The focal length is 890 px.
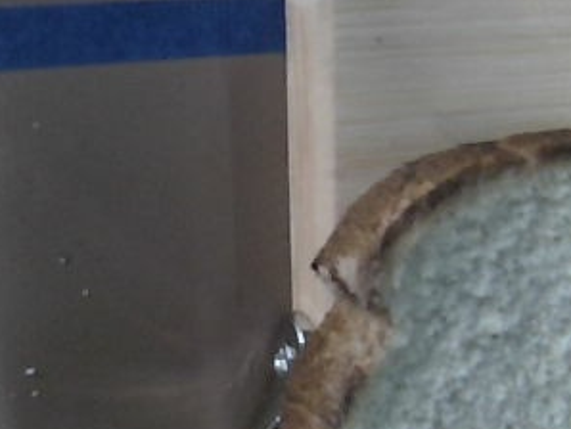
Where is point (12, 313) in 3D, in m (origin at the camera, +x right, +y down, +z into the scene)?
(-0.047, 0.017, 0.152)

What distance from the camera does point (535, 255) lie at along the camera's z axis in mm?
162

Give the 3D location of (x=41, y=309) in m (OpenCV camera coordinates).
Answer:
(-0.043, 0.017, 0.154)

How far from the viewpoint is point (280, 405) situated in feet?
0.53

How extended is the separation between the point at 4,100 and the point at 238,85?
4.1 centimetres

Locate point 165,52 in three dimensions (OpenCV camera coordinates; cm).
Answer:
(-2.1, -2.8, 15.5)

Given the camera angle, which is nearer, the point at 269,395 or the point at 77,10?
the point at 77,10

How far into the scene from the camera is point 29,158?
0.490 feet

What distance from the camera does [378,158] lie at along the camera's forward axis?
0.16 m

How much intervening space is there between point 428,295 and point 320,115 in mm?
36

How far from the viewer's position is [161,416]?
16.6 centimetres

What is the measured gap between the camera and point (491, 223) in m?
0.16

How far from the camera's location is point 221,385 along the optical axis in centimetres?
16.9

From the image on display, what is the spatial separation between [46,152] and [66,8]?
0.02 m

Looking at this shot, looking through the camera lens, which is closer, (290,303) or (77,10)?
(77,10)

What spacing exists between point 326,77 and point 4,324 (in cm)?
7.0

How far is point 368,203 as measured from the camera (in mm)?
157

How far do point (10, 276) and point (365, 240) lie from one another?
0.06 meters

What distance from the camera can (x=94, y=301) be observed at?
15.7cm
